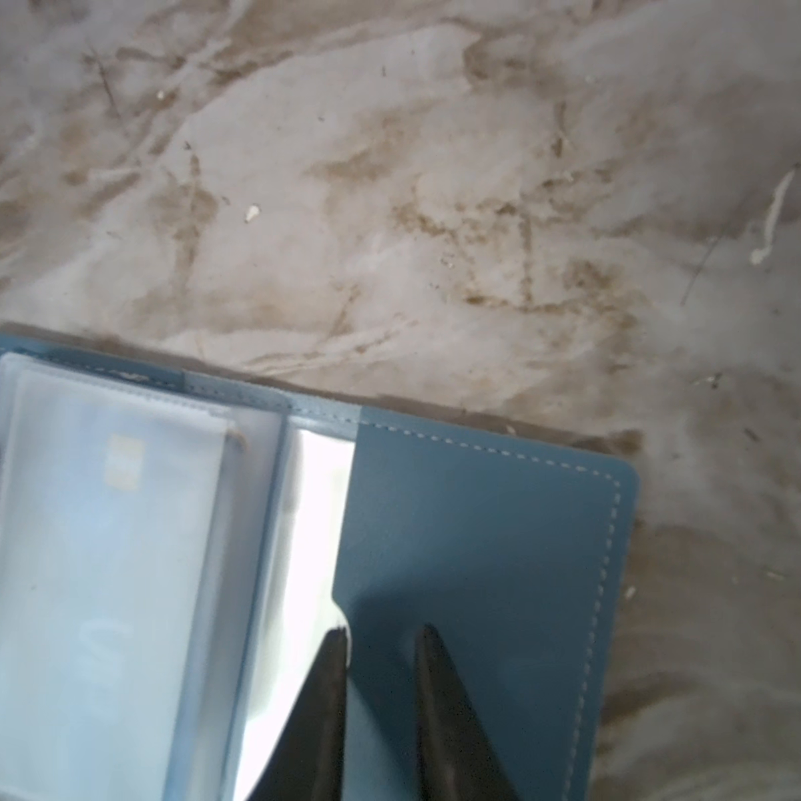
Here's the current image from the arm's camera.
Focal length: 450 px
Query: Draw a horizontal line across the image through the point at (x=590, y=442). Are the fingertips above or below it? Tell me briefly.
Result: In the image, the fingertips are below the point at (x=590, y=442).
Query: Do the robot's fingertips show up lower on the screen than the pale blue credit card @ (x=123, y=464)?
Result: Yes.
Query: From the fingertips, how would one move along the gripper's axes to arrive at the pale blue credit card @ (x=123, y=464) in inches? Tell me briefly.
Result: 2.3 in left, 1.2 in up and 0.9 in forward, gripper frame.
